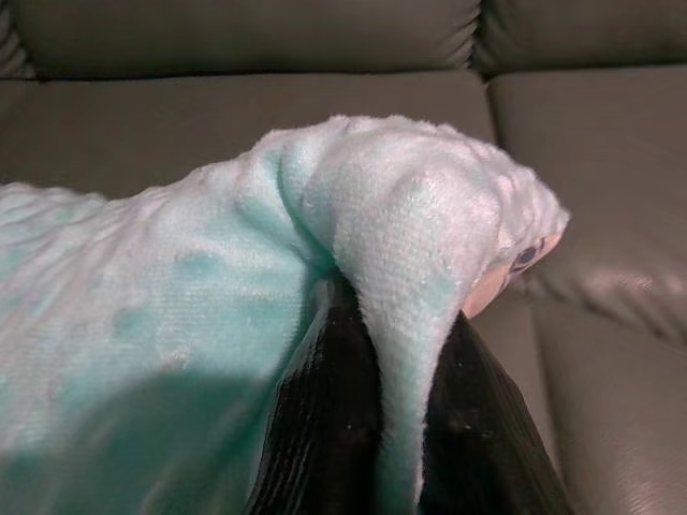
> Give me the depth of the point at (x=360, y=41).
483 mm
> Which one is less deep in the scene, the point at (x=177, y=495) or the point at (x=203, y=280)?
The point at (x=177, y=495)
> Please verify whether the lens is less than 200 mm from the point at (x=154, y=197). (Y/N)
Y
> How much larger is the depth of the point at (x=646, y=494) than that of the point at (x=103, y=380)?
153 mm
> Can you estimate how far the point at (x=103, y=380) is from the point at (x=154, y=197)?
56 mm
> Find the real distance, not the image one, between the point at (x=334, y=388) and the point at (x=177, y=495).
48 mm
> Give the depth of the point at (x=334, y=388) relative to the camera.
60 mm
